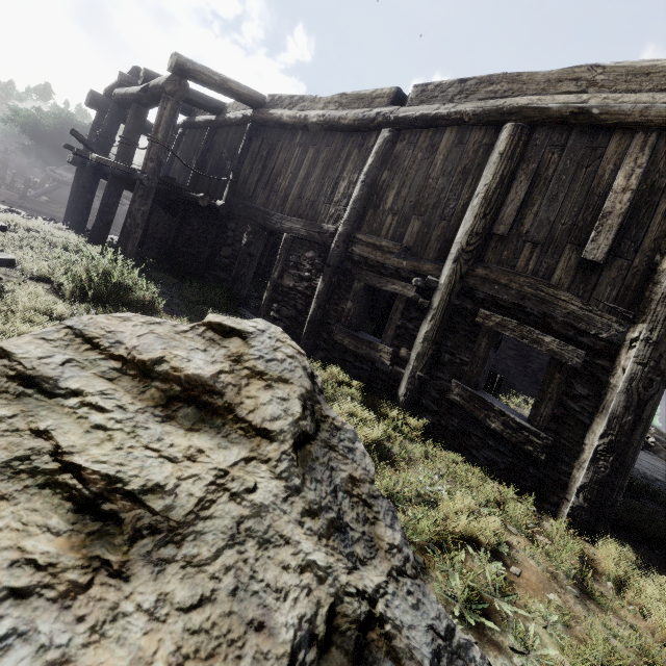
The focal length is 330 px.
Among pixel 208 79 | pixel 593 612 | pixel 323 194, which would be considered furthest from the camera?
pixel 208 79

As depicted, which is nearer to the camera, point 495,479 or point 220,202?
point 495,479

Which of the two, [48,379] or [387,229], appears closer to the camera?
[48,379]

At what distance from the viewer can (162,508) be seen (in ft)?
3.00

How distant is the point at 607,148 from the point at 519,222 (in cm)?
124

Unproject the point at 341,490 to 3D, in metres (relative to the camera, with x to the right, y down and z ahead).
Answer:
(0.03, 0.58, 1.22)

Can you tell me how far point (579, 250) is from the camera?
4.28m

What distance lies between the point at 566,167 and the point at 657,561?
500cm

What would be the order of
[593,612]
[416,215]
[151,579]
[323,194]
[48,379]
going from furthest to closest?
[323,194] > [416,215] > [593,612] > [48,379] > [151,579]

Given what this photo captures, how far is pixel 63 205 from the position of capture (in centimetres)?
3916

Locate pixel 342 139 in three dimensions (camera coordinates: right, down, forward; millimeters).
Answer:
(214, -4178, 7207)

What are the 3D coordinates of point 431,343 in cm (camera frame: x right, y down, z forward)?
(154, 17, 521)

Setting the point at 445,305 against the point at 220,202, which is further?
the point at 220,202

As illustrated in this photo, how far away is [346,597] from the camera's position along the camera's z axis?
949 mm

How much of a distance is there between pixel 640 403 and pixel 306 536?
439 centimetres

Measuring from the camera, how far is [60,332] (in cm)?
128

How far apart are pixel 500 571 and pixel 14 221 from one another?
11.7 m

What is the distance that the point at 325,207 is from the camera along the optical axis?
283 inches

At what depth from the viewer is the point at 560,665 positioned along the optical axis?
219cm

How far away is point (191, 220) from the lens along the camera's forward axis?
10.9m

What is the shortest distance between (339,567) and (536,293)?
4.58m

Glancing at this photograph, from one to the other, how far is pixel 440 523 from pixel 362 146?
22.1 feet

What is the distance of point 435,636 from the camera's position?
1.02m
